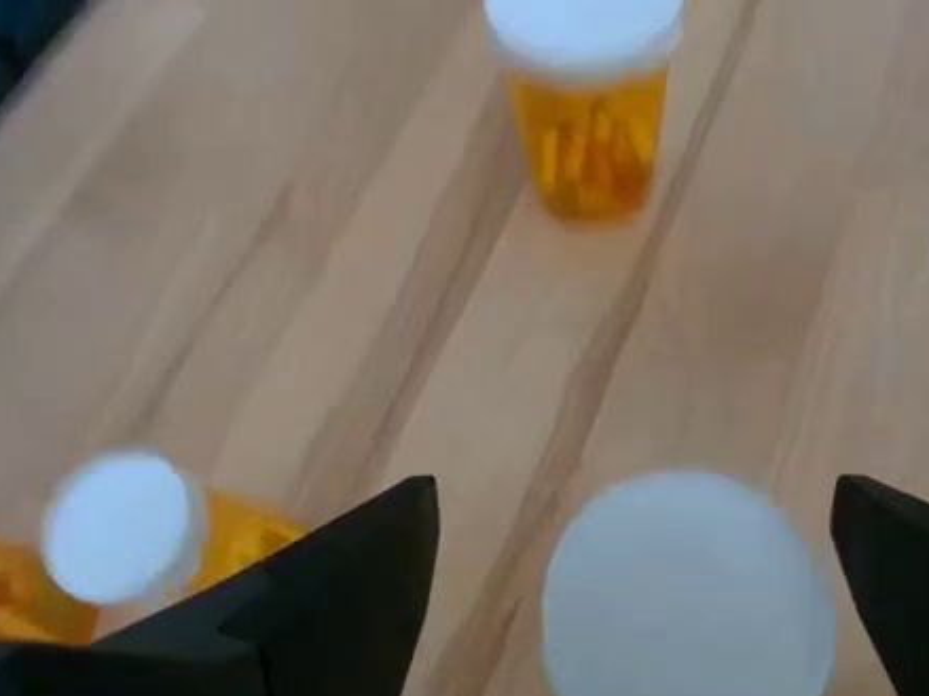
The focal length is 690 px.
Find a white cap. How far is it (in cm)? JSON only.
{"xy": [125, 521], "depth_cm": 12.0}
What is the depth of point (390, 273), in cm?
20.4
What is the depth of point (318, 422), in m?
0.19
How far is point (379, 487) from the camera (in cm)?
18.1
